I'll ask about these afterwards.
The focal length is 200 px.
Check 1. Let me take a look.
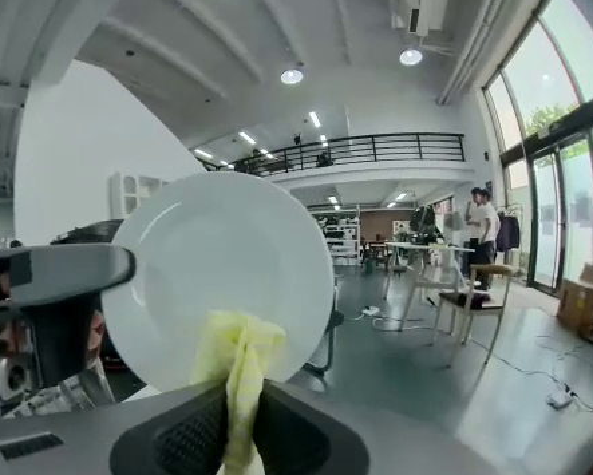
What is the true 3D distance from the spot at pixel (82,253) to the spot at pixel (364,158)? About 6.42 meters.
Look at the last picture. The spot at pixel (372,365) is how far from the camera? About 1.18 meters.
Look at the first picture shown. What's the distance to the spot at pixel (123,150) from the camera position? About 2.15 meters.
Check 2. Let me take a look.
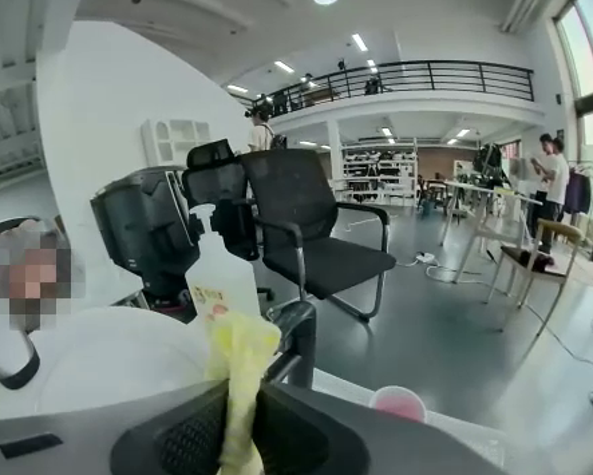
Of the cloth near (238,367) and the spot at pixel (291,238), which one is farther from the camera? The spot at pixel (291,238).
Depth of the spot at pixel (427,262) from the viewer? About 1.90 meters.
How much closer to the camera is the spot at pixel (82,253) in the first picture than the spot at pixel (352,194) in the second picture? 5.79 meters.
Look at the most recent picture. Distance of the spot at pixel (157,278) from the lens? About 1.16 meters.
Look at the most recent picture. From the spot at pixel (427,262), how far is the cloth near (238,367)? About 2.25 meters.
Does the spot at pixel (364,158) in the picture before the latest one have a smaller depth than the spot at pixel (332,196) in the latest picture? No.
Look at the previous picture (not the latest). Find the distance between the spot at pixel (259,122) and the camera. About 6.20 meters.
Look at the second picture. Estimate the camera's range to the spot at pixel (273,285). About 1.59 meters.
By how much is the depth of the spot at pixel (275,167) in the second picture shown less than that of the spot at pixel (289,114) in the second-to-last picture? 5.08 meters.
